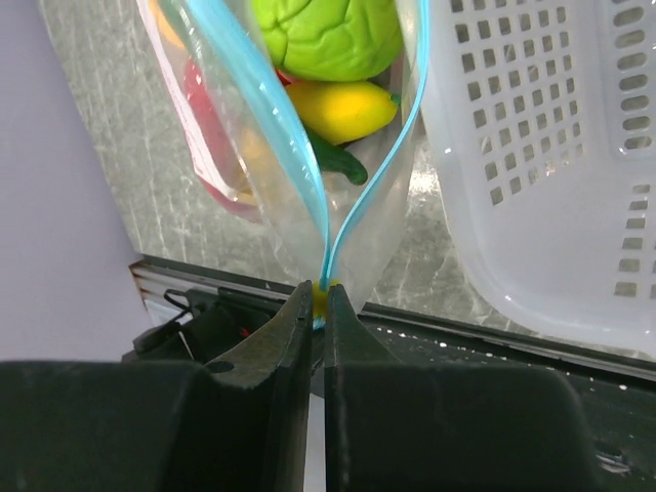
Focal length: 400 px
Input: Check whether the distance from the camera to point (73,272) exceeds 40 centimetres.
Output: yes
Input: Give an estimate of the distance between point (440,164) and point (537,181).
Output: 5.4 centimetres
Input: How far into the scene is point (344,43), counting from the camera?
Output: 16.2 centimetres
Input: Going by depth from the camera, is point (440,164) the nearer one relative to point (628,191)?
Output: yes
